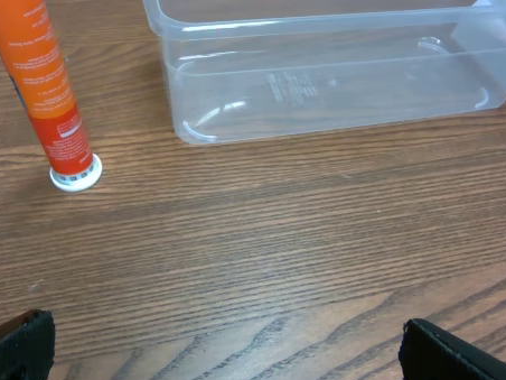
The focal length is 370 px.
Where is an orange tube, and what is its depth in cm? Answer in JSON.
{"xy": [17, 18], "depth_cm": 15.5}
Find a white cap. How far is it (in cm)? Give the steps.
Position in the image: (74, 183)
Edges: (54, 183), (102, 167)
Size in pixels = √((102 - 54)² + (183 - 167)²) = 51 px
Actual size ≈ 3.3 cm
Depth = focal length × actual size / size in pixels = 370 × 3.3 / 51 = 23.9 cm
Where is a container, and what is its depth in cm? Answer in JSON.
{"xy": [286, 66], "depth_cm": 22.4}
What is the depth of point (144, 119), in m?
0.288
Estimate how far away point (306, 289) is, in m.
0.212
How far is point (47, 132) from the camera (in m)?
0.206
